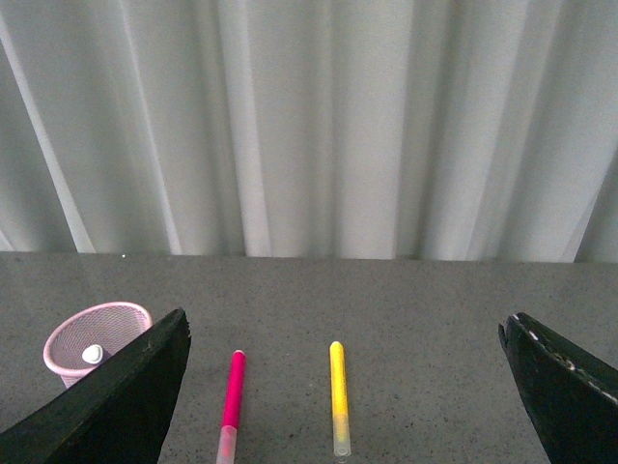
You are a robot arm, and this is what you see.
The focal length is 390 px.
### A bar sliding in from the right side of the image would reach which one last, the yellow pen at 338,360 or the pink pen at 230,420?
the pink pen

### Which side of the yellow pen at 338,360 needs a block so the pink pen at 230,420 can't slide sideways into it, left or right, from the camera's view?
left

